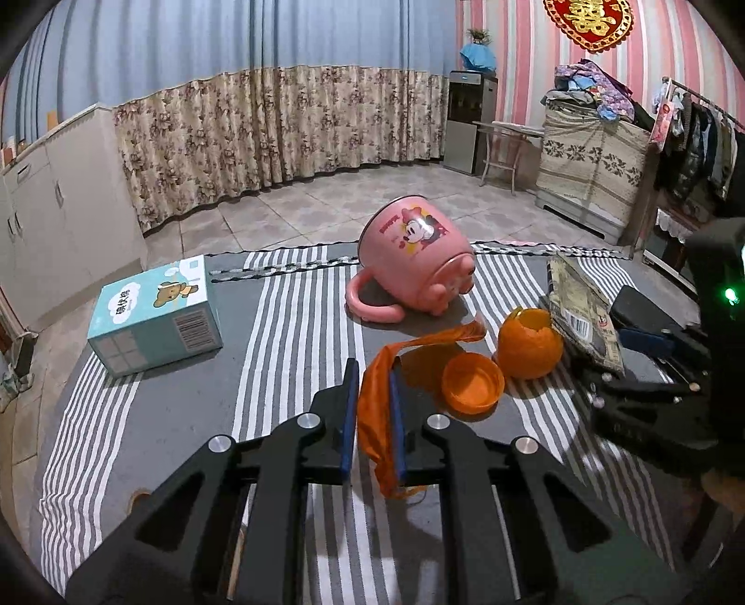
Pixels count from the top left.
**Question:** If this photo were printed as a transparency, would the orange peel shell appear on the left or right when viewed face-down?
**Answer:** Left

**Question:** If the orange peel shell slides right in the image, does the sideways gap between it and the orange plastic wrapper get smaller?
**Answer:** No

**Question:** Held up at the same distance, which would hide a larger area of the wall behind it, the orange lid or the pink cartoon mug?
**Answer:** The pink cartoon mug

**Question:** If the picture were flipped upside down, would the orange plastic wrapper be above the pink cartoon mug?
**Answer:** Yes

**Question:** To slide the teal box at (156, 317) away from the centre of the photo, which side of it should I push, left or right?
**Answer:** Right

